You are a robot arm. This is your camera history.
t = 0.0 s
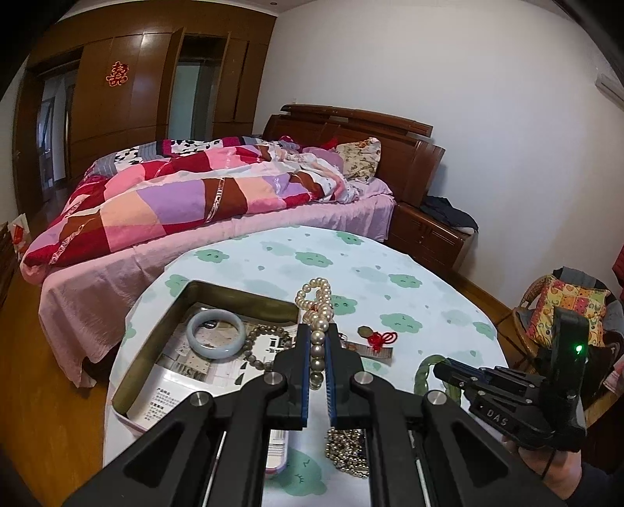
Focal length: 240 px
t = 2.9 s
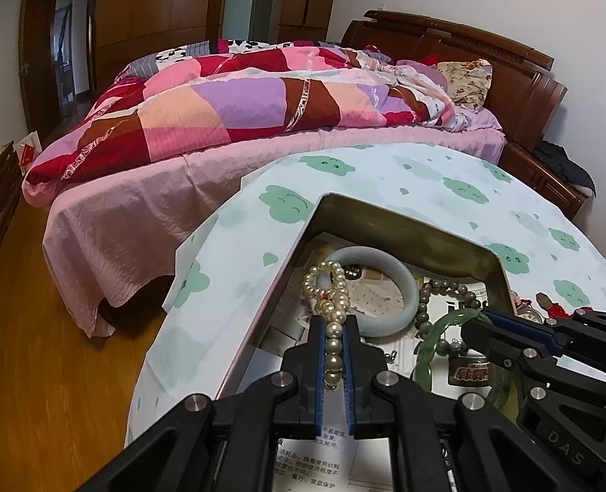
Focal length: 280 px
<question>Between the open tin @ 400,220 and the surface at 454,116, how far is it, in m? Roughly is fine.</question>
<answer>1.1 m</answer>
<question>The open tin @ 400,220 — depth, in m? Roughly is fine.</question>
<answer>About 0.2 m.</answer>
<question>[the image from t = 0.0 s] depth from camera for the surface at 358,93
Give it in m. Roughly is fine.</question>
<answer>1.8 m.</answer>
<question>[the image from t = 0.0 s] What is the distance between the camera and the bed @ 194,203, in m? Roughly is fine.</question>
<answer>Around 0.8 m.</answer>
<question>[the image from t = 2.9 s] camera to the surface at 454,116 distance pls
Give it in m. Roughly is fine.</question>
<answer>The depth is 1.0 m.</answer>
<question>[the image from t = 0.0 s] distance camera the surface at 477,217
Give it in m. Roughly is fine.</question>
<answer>It's 1.4 m away.</answer>
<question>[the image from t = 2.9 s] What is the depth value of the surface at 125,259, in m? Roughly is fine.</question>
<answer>Somewhere near 0.6 m.</answer>
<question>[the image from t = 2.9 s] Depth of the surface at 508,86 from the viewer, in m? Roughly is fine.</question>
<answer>Close to 1.1 m.</answer>
